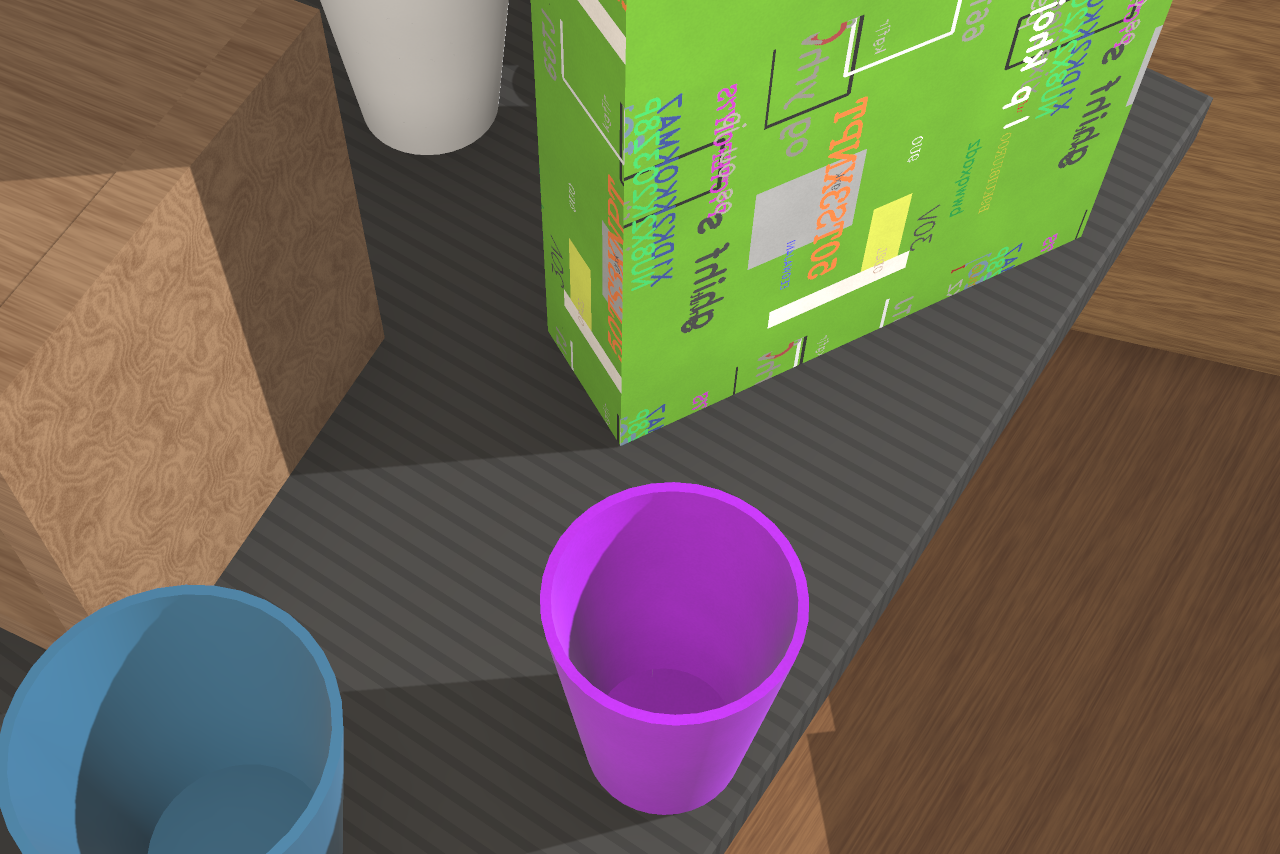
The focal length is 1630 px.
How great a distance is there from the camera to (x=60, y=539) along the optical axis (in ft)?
1.496

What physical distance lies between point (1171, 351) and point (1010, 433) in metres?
0.198

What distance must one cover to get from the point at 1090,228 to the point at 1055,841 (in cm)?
85.1

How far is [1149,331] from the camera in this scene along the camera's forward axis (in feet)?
5.312

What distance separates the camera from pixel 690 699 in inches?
21.13

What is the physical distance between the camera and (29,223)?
43.4cm

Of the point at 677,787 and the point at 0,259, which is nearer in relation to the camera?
the point at 0,259

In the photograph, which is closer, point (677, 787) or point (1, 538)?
point (677, 787)

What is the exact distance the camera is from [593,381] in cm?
59.0

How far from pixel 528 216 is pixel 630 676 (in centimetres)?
20.3

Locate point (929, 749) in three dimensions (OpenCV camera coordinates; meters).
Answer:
(0.250, 0.278, 1.410)

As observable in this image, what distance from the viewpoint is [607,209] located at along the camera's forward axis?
49.4cm

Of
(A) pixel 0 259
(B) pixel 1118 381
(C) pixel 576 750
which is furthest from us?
(B) pixel 1118 381

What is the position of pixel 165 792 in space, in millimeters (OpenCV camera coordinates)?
(-148, 114, 510)

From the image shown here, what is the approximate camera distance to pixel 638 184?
47.4 centimetres

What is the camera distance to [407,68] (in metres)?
0.615

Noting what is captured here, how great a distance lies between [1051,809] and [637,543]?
1008 mm
